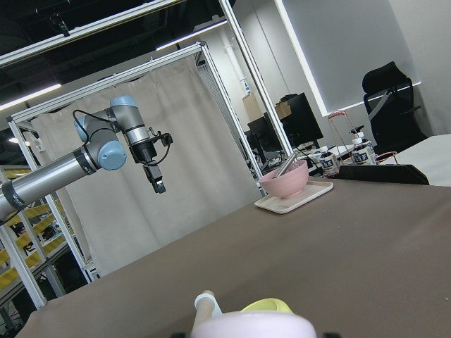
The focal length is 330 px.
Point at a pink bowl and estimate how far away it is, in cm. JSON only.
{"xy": [287, 186], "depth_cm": 117.6}
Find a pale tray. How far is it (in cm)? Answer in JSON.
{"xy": [280, 205], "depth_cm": 115.0}
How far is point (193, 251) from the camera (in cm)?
109.8
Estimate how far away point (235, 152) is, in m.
2.020
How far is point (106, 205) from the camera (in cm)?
186.2
